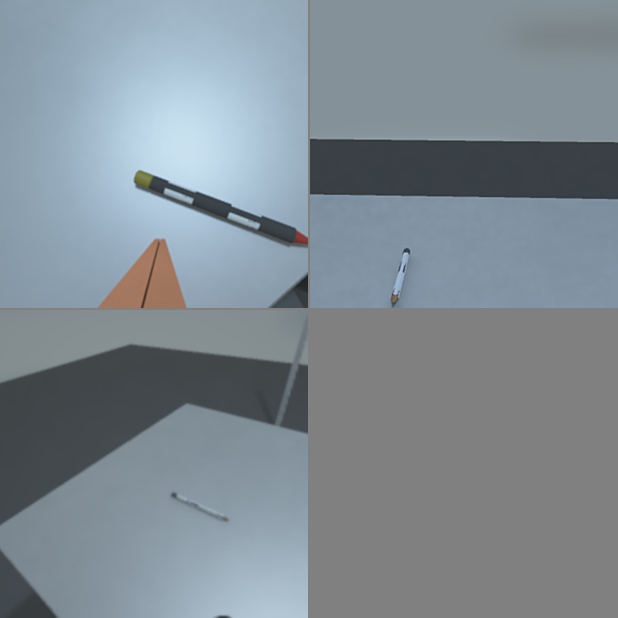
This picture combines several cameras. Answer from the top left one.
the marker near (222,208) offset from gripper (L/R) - 4.3 centimetres right
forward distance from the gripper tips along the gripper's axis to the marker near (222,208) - 4.9 centimetres
